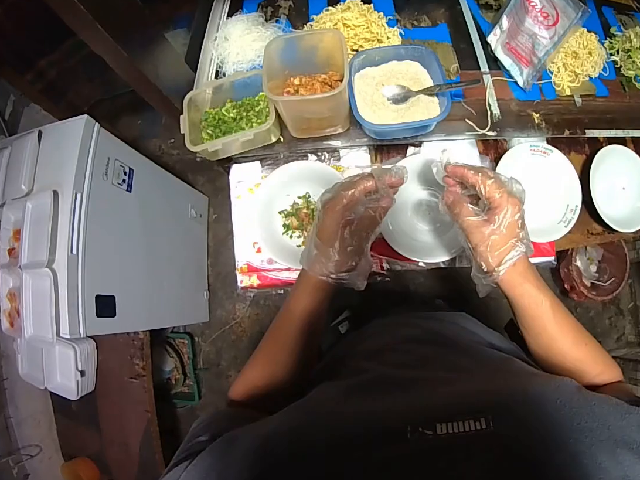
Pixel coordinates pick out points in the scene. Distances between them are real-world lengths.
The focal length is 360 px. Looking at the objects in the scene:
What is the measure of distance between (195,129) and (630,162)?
2.387ft

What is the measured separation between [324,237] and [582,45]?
478mm

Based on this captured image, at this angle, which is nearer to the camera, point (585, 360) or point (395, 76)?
point (585, 360)

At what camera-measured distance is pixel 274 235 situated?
0.57m

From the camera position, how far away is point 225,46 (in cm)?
47.7

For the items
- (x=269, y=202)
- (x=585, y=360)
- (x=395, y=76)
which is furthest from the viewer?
(x=269, y=202)

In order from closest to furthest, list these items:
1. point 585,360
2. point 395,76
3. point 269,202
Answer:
point 585,360 < point 395,76 < point 269,202

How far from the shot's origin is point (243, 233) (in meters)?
0.58

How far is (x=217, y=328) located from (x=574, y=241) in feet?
4.48

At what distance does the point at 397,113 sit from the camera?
422 mm

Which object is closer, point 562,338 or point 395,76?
point 562,338

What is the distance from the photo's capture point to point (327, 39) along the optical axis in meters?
0.45

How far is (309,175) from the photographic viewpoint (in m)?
0.57

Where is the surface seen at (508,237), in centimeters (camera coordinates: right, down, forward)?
(18.9, 0.1, 33.1)

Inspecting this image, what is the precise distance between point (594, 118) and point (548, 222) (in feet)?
0.60

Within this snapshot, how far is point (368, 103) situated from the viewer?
1.410ft

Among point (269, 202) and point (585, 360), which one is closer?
point (585, 360)

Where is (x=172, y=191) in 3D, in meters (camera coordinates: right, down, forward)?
(-0.548, -0.162, 1.252)

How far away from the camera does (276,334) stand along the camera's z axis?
39.5 centimetres

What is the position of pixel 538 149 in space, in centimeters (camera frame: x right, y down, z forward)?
(34.6, -13.7, 48.6)

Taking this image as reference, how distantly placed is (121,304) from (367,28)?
36.34 inches

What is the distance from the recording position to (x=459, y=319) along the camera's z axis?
406 mm

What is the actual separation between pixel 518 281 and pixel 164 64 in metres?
0.49
